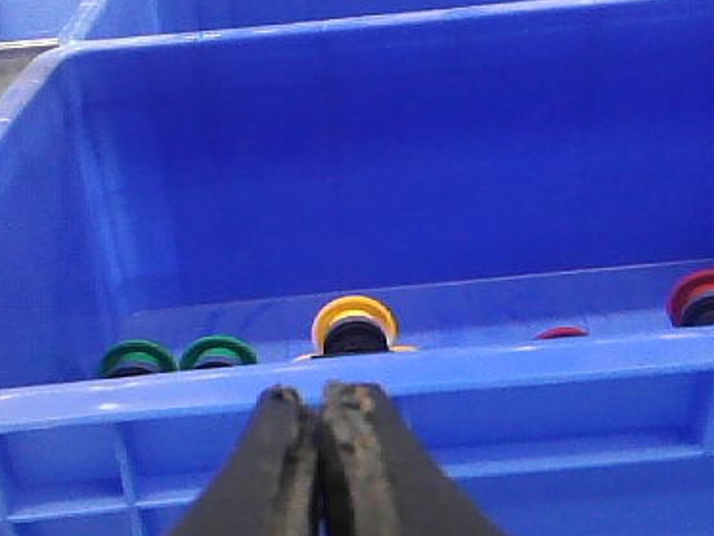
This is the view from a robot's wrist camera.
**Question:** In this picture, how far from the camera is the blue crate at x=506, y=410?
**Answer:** Looks like 22 centimetres.

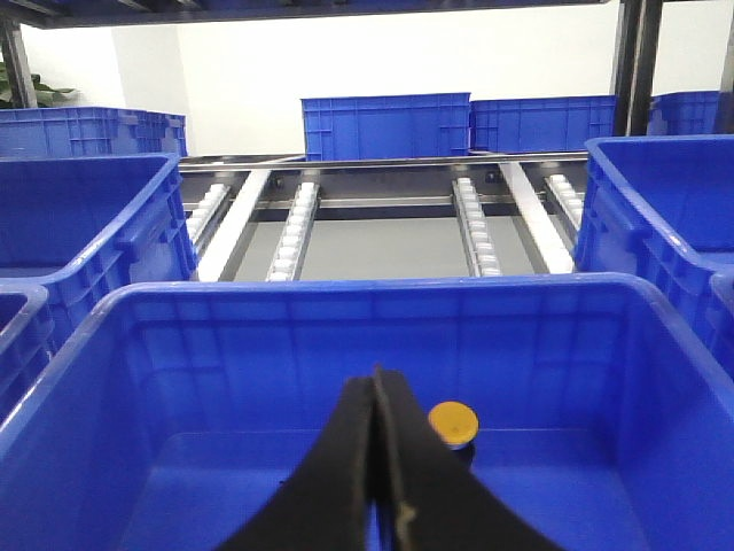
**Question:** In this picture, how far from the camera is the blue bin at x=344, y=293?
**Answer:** Looks like 45 centimetres.

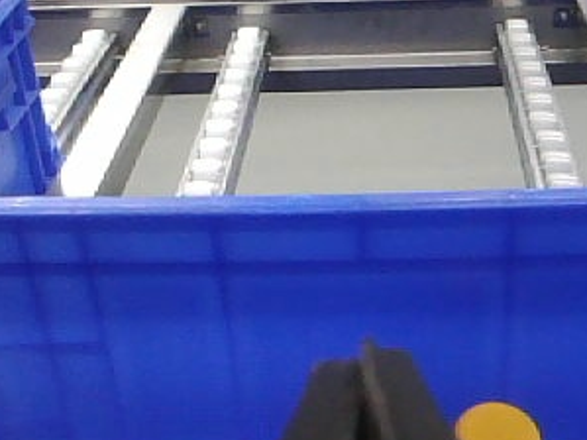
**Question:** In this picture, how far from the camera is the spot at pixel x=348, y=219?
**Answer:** Looks like 45 centimetres.

